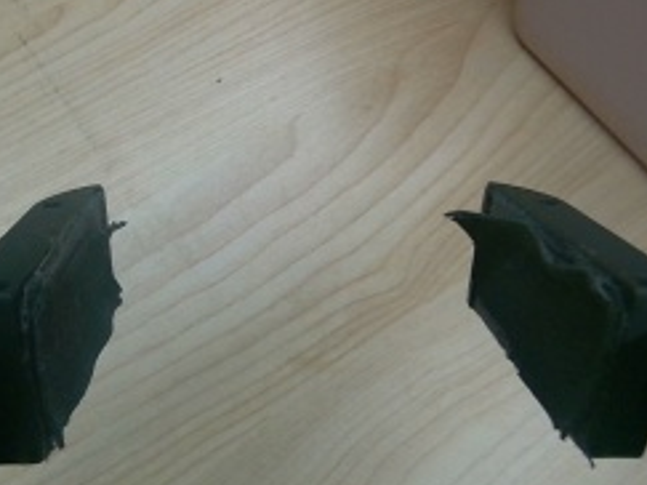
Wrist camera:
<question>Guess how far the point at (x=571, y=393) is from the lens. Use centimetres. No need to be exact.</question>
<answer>9 centimetres</answer>
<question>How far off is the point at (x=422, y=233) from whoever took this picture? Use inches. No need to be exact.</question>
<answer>8 inches</answer>
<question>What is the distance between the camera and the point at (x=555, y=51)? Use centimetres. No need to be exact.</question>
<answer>24 centimetres</answer>
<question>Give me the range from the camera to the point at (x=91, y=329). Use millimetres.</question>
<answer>92 millimetres</answer>
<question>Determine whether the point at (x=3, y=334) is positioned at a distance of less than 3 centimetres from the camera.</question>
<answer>no</answer>
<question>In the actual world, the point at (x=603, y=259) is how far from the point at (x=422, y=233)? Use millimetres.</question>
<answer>131 millimetres</answer>
